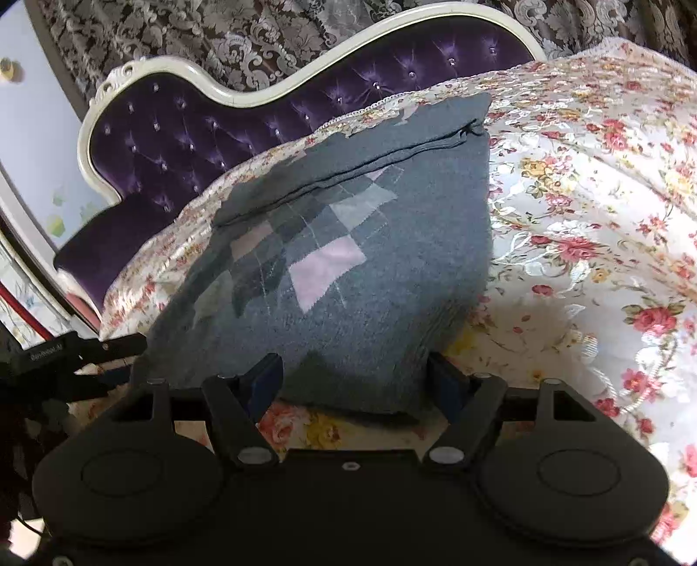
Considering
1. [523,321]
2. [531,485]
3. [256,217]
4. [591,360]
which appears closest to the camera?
[531,485]

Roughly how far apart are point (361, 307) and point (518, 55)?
0.710m

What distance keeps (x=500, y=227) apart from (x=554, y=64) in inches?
20.28

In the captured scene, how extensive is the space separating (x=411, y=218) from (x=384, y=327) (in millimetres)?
109

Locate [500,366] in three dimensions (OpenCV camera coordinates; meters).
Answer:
(0.069, 0.037, 0.138)

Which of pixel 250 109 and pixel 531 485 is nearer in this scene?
pixel 531 485

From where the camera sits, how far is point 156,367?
0.251m

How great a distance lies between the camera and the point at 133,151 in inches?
28.62

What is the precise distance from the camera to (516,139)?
27.8cm

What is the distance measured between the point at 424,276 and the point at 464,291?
28 mm

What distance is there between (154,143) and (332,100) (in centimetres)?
52.4

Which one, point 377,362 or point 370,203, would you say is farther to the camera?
point 370,203

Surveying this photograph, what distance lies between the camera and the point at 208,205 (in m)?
0.652

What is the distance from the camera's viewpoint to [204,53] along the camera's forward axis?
0.690 meters

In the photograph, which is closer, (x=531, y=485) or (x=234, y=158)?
(x=531, y=485)

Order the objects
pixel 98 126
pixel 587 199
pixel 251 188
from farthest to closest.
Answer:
pixel 98 126 > pixel 251 188 > pixel 587 199

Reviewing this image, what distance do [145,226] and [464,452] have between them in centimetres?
95.2

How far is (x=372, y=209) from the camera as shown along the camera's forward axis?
0.931 ft

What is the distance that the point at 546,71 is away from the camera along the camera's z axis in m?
0.403

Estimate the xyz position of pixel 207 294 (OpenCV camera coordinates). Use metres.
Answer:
(-0.142, 0.008, 0.298)

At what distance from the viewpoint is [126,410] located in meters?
0.067

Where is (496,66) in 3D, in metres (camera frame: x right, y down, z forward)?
(0.314, -0.479, 0.538)

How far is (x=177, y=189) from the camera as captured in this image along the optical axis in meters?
0.819
